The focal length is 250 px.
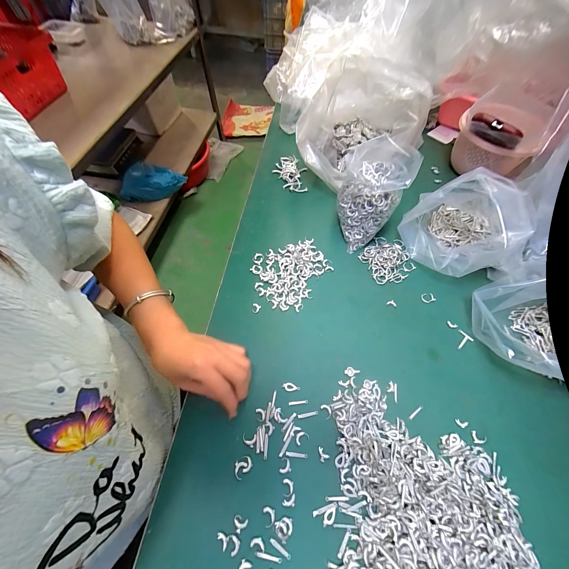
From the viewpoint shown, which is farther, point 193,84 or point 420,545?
point 193,84

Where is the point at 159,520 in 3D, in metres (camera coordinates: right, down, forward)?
(-0.123, 0.232, 0.242)

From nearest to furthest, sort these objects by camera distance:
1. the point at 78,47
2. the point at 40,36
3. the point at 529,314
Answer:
the point at 529,314, the point at 40,36, the point at 78,47

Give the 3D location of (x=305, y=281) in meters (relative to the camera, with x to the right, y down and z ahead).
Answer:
(0.032, -0.005, 0.381)

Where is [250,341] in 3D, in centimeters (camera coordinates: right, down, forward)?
(-4.5, 7.7, 33.5)

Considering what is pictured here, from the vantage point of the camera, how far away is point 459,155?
49.3 cm

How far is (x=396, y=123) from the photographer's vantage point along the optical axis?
1.308 ft

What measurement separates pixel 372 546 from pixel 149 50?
161.1cm

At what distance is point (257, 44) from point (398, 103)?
237.0 cm

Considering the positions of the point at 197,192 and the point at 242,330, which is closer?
the point at 242,330

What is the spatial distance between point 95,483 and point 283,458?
171 mm

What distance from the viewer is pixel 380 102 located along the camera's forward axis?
19.76 inches

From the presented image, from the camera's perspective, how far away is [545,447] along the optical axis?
284mm

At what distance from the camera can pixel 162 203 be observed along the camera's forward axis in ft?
3.750

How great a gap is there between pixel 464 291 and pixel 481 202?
0.178 metres

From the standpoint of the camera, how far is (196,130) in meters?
1.427

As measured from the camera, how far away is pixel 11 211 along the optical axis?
0.594 ft

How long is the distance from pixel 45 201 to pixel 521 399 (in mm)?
542

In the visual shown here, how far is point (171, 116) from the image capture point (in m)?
1.411

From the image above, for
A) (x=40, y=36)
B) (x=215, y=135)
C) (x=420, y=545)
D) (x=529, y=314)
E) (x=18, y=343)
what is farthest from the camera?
(x=215, y=135)

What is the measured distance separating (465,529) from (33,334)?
1.298 feet

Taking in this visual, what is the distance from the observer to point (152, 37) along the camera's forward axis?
1.147 metres

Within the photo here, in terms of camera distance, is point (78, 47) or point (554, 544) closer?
point (554, 544)
